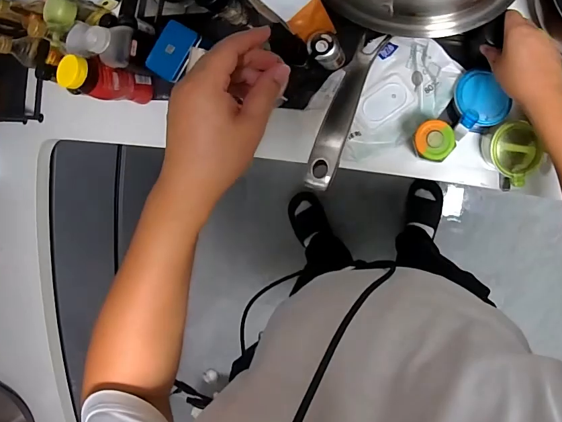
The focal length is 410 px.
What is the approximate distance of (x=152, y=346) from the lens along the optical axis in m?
0.346

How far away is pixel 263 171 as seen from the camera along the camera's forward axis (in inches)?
62.95

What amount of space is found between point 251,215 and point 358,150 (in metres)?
1.066

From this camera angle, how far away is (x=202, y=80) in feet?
1.018

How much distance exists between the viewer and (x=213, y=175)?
0.328m

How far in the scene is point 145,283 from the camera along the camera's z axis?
0.342 meters

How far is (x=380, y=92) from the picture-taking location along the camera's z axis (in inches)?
24.22

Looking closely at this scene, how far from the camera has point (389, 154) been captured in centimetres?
63.5

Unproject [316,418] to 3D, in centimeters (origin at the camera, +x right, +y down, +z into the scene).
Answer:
(2.0, 14.0, 25.2)

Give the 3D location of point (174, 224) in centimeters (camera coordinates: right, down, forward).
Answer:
(-8.9, 1.1, 33.4)

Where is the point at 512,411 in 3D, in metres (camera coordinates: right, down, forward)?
(0.143, 0.130, 0.209)

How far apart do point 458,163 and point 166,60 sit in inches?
19.34

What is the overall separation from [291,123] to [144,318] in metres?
0.427

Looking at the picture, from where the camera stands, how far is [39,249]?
36.82 inches

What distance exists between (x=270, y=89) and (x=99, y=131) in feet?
3.193

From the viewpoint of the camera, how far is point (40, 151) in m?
0.885
